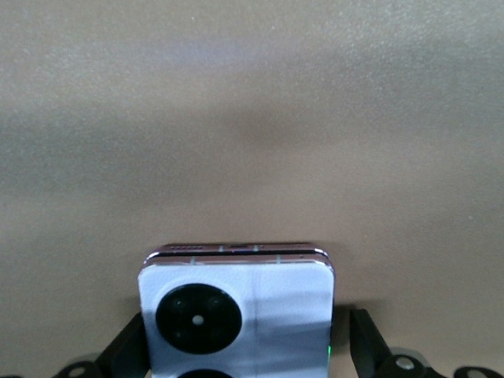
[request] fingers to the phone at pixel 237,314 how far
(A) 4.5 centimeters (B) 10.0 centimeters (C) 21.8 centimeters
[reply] A
